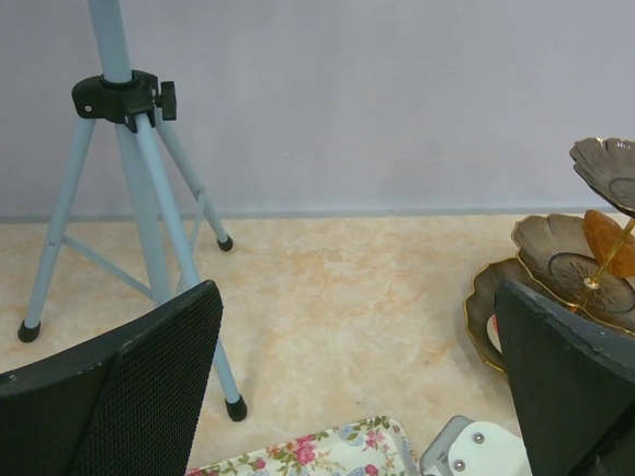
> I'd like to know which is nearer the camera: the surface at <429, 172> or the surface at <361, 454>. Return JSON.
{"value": "surface at <361, 454>"}
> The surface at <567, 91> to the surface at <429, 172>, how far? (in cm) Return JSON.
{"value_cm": 23.7}
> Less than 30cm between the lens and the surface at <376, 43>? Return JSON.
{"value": false}
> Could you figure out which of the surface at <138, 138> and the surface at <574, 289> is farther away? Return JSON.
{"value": "surface at <574, 289>"}
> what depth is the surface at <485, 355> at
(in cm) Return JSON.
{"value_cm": 53.8}
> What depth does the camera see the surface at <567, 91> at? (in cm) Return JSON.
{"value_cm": 67.3}
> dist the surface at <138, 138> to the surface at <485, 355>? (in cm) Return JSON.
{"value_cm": 42.8}
